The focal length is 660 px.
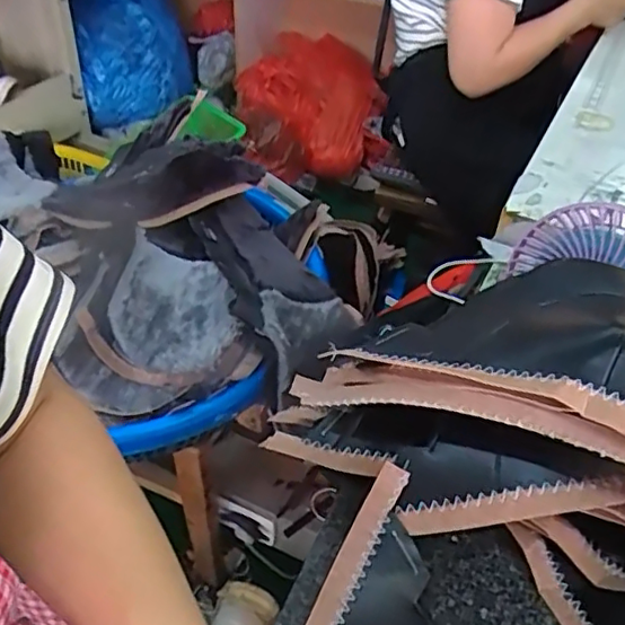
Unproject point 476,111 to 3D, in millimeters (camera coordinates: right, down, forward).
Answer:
(251, -308, 1013)

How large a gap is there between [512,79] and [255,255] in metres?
0.55

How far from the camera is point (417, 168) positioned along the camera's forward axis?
117.4 centimetres

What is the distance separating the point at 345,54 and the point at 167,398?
1.38 meters

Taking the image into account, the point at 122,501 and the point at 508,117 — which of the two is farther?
the point at 508,117

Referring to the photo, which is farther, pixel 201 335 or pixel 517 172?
pixel 517 172

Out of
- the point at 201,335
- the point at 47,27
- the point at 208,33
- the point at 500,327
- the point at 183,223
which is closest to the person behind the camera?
the point at 500,327

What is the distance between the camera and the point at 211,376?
71.1 centimetres

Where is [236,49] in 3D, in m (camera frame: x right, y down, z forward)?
(-0.210, -0.727, 1.827)

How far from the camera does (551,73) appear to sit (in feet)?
3.50

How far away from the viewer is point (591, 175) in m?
0.72

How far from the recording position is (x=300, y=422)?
48.9 centimetres

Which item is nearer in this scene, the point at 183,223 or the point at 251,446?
the point at 183,223

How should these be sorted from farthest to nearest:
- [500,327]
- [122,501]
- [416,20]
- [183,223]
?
[416,20]
[183,223]
[500,327]
[122,501]

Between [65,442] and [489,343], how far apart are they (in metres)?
0.23

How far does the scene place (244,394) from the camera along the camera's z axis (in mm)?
703

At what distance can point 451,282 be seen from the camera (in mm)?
689

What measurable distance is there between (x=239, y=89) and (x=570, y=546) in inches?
67.83

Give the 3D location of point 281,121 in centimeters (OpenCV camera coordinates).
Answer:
(-8.2, -50.5, 174.8)

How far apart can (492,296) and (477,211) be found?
2.396 feet

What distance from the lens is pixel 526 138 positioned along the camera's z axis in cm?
104.0

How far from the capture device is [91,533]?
29.6 centimetres

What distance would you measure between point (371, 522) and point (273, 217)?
0.63m
